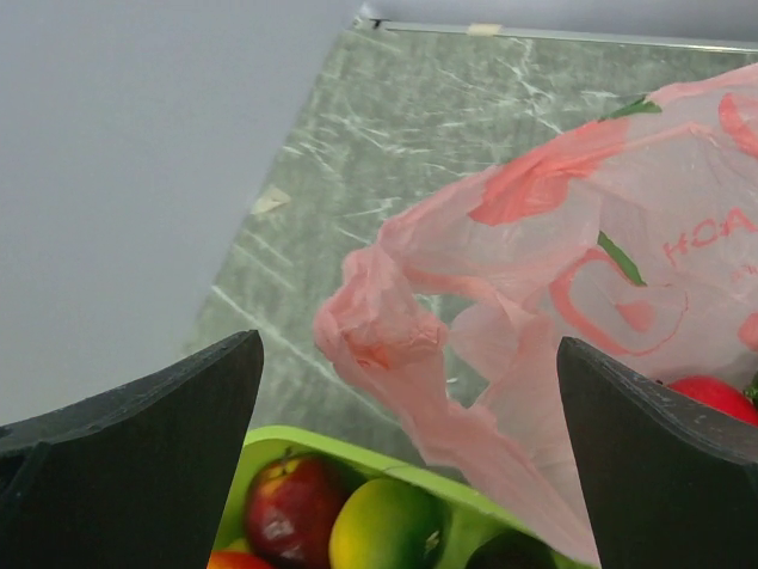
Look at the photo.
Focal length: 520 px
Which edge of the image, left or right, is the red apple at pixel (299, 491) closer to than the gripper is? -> left
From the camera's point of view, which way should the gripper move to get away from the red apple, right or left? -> right
